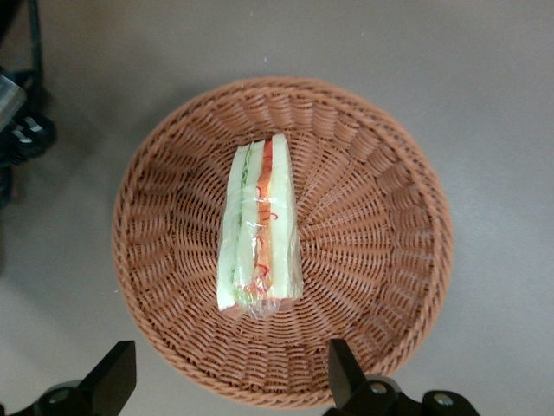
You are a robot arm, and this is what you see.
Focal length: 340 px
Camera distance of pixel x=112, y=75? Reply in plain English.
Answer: From where the picture was taken, pixel x=112, y=75 is about 0.333 m away.
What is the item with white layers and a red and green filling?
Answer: A wrapped sandwich
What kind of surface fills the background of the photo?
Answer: A plain, smooth grey surface
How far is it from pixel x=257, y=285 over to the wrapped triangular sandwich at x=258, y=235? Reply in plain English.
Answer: Pixel x=257, y=285 and the wrapped triangular sandwich at x=258, y=235 are 0.036 m apart.
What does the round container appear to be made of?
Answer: It appears to be made of woven wicker or a similar woven material.
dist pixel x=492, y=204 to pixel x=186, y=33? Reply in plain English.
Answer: Pixel x=186, y=33 lies at a distance from pixel x=492, y=204 of about 0.333 m.
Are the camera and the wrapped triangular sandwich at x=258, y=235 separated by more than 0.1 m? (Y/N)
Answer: Y.
